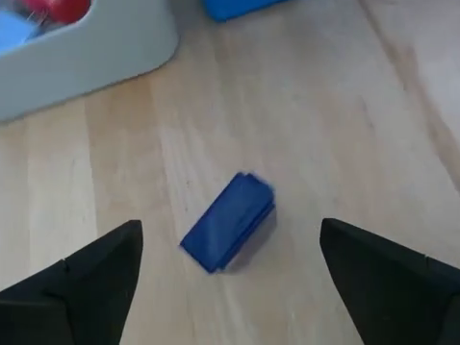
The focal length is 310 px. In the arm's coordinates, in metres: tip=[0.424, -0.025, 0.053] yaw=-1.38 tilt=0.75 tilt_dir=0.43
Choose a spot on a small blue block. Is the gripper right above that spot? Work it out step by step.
Small blue block: pixel (242, 206)
Going straight down, the gripper lands at: (238, 241)
Error right in the picture ≈ 0.003 m
Error up in the picture ≈ 0.015 m
Picture right, in the arm's axes = (cos(yaw), sin(yaw)) = (cos(-1.38), sin(-1.38)) = (0.190, -0.982)
Picture up, in the arm's axes = (-sin(yaw), cos(yaw)) = (0.982, 0.190)
Move = error right × picture right + error up × picture up = 0.003 × (0.190, -0.982) + 0.015 × (0.982, 0.190) = (0.015, 0.000) m
New position = tip + move = (0.424, -0.025) + (0.015, 0.000) = (0.439, -0.025) m
Length of the move = √(0.015² + 0.000²) = 0.015 m
Lined up (within 0.02 m)? 0.015 < 0.02, so yes
